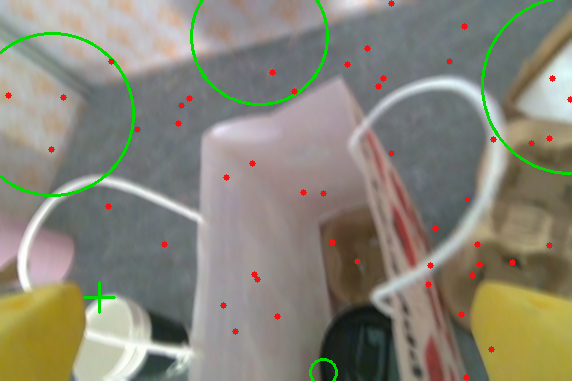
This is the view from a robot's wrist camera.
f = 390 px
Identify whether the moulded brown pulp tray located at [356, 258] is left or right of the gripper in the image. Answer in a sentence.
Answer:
Pretty sure it's right.
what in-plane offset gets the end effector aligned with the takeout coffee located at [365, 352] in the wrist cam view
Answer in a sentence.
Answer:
That's 0.067 m to the right and 0.191 m down.
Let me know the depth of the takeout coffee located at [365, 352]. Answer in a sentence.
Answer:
Its depth is about 0.293 m.
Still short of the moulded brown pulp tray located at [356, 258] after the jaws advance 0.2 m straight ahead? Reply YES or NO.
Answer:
YES
